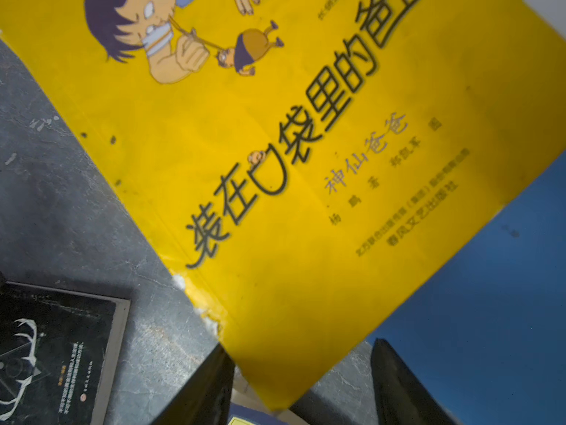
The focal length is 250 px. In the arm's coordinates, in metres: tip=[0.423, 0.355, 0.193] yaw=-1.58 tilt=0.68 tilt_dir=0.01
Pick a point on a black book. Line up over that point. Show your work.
Black book: pixel (35, 340)
Going straight down, the gripper lands at: (299, 353)
Offset right in the image ~ -0.274 m
Offset up in the image ~ -0.035 m (measured in the arm's xy plane; from this camera angle, the point appears above the landing spot)
Image right, in the arm's axes = (cos(yaw), sin(yaw)) = (cos(-1.58), sin(-1.58)) = (-0.009, -1.000)
Image up, in the arm's axes = (-sin(yaw), cos(yaw)) = (1.000, -0.009)
Move = offset right * image right + offset up * image up = -0.274 * (-0.009, -1.000) + (-0.035) * (1.000, -0.009) = (-0.033, 0.274) m
Target = tip + move = (0.423, 0.355) + (-0.033, 0.274) = (0.390, 0.629) m
Distance to move = sqrt((-0.033)**2 + 0.274**2) = 0.276 m
Lined up already (within 0.02 m)? 0.276 >= 0.02, so no
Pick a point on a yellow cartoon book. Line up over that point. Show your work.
Yellow cartoon book: pixel (309, 141)
Going straight down, the gripper lands at: (299, 353)
Offset right in the image ~ 0.004 m
Offset up in the image ~ 0.070 m
Image right, in the arm's axes = (cos(yaw), sin(yaw)) = (cos(-1.58), sin(-1.58)) = (-0.009, -1.000)
Image up, in the arm's axes = (-sin(yaw), cos(yaw)) = (1.000, -0.009)
Move = offset right * image right + offset up * image up = 0.004 * (-0.009, -1.000) + 0.070 * (1.000, -0.009) = (0.070, -0.005) m
Target = tip + move = (0.423, 0.355) + (0.070, -0.005) = (0.493, 0.350) m
Distance to move = sqrt(0.070**2 + (-0.005)**2) = 0.070 m
Lined up already (within 0.02 m)? 0.070 >= 0.02, so no
